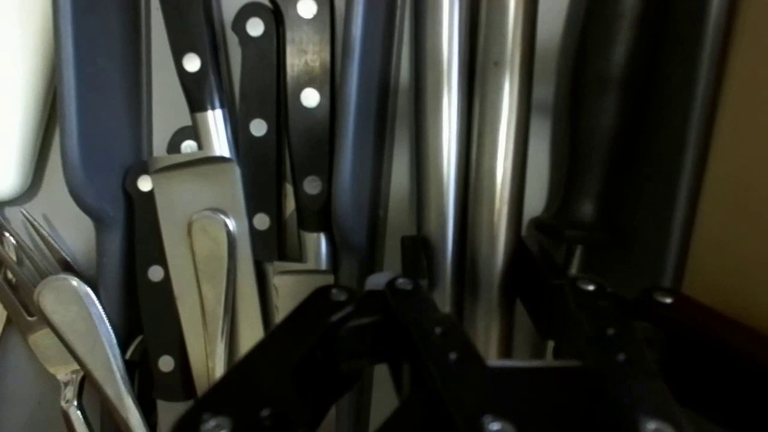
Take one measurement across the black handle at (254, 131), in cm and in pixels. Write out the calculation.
Real size ≈ 1.8 cm
Edges: (237, 132), (281, 130)
Apparent size = √((281 - 237)² + (132 - 130)²) = 44 px
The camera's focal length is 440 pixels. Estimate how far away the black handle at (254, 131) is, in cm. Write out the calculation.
Depth = focal length × real size / apparent size = 440 × 1.8 / 44 = 18.0 cm
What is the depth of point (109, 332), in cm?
19.5
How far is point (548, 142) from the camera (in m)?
0.179
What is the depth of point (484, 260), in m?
0.150
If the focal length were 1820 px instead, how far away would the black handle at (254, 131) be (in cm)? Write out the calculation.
Depth = focal length × real size / apparent size = 1820 × 1.8 / 44 = 74.5 cm
